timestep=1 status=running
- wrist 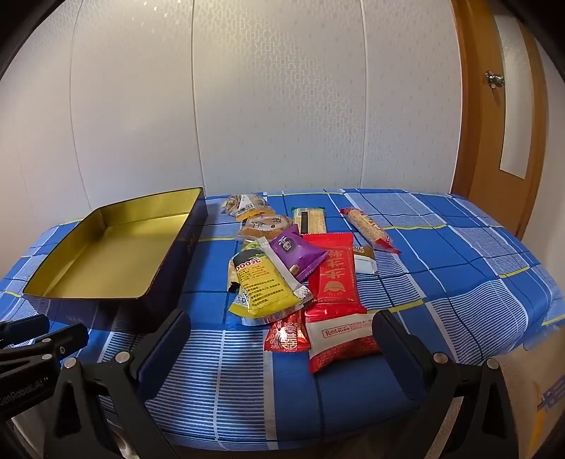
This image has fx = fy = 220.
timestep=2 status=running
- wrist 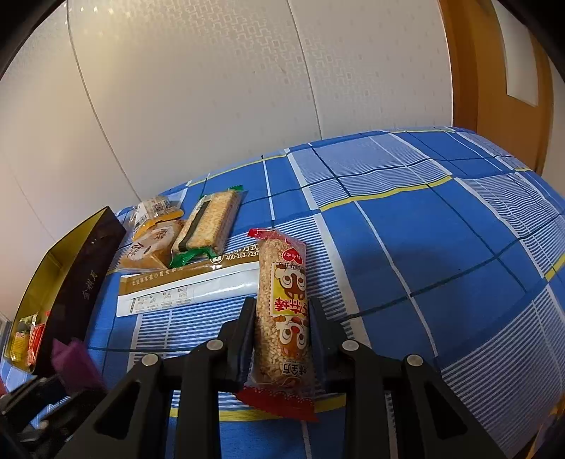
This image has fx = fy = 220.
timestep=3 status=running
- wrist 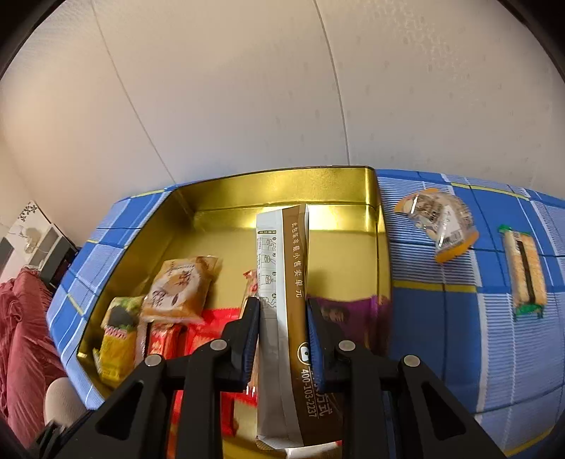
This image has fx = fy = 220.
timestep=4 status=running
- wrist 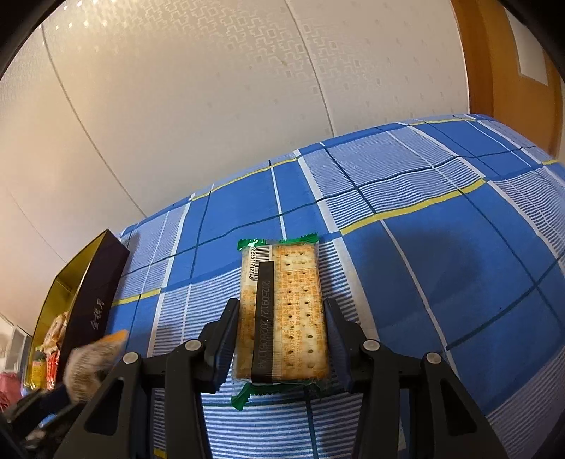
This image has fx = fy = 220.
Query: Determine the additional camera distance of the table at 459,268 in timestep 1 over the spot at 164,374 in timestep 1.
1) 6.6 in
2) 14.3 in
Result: 1
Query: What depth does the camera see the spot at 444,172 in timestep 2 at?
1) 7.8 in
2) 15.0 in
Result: 1
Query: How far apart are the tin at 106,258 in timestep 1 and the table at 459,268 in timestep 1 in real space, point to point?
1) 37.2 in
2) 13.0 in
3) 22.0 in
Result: 3
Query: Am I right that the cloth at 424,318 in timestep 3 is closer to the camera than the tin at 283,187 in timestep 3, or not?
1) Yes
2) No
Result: 1
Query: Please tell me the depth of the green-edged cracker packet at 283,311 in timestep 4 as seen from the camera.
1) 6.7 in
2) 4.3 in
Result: 2
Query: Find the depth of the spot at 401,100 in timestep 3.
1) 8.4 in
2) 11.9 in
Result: 1
